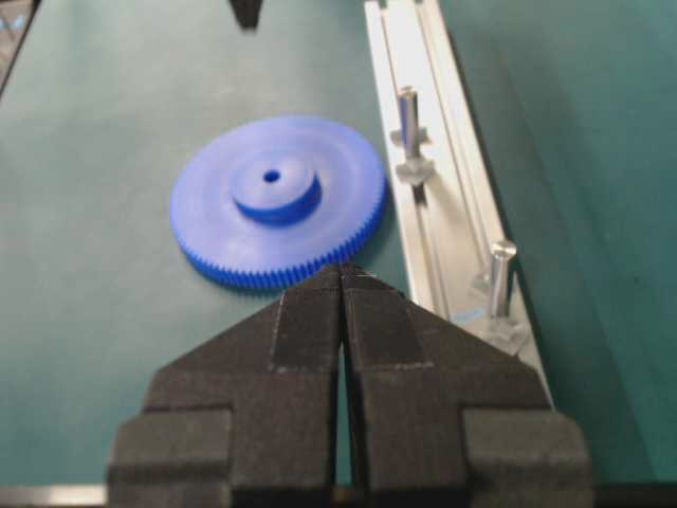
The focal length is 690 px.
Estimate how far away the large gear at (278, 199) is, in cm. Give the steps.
Real span ≈ 14.3 cm
Edge pixels: (179, 245), (377, 154)
Span in the image = √((377 - 179)² + (245 - 154)²) = 218 px
Distance = focal length × real span / span in the image = 690 × 14.3 / 218 = 45.3 cm
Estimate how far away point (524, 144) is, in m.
0.467
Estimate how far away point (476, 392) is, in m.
0.088
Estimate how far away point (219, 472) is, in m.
0.077
